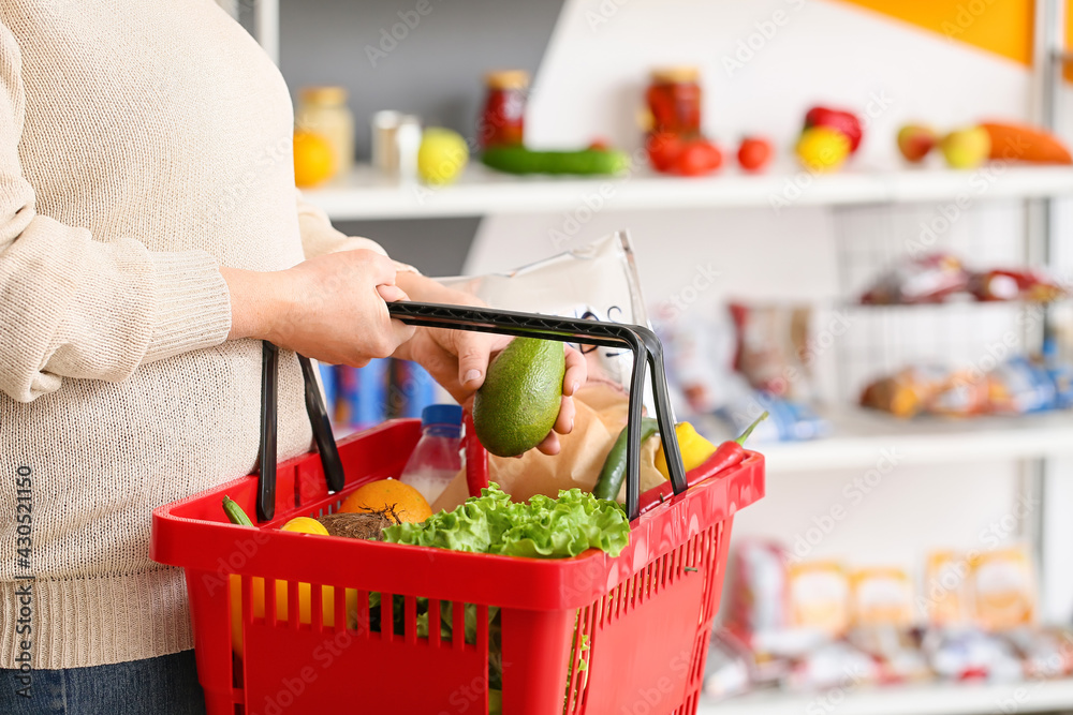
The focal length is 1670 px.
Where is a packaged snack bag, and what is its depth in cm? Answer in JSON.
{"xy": [919, 281], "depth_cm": 299.1}
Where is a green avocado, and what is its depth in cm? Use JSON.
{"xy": [519, 397], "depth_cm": 154.2}
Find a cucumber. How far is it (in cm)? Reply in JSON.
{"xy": [556, 161], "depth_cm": 276.6}
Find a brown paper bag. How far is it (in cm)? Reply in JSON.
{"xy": [572, 453], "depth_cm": 162.1}
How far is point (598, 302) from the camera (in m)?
1.726
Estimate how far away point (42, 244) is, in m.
1.429
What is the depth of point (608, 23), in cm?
309.1
